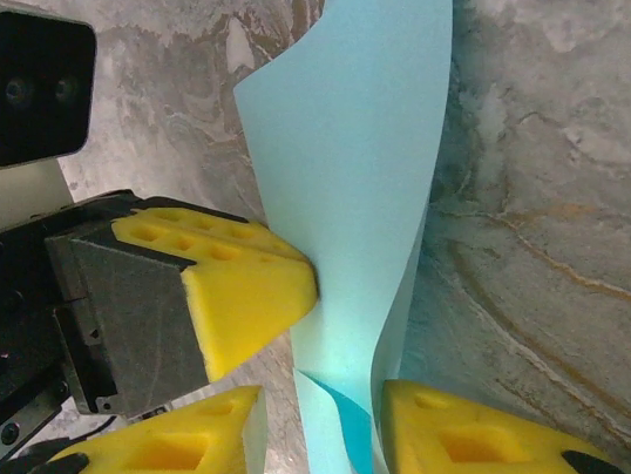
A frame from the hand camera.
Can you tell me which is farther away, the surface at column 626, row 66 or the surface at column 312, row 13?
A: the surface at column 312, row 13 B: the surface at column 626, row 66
A
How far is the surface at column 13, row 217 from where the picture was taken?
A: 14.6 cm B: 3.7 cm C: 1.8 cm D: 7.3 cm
A
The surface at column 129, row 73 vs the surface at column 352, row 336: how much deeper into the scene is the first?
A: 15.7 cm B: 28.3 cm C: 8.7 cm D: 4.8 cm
A
